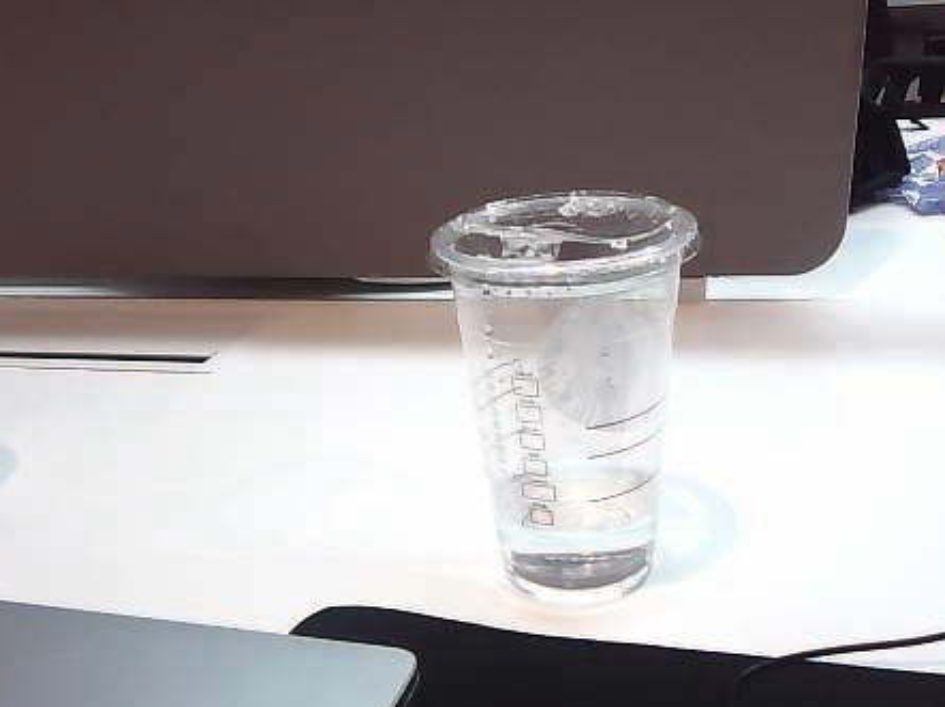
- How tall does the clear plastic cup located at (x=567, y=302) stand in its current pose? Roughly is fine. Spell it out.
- fifteen centimetres
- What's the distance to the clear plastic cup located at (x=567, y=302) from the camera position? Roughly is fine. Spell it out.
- thirty-two centimetres
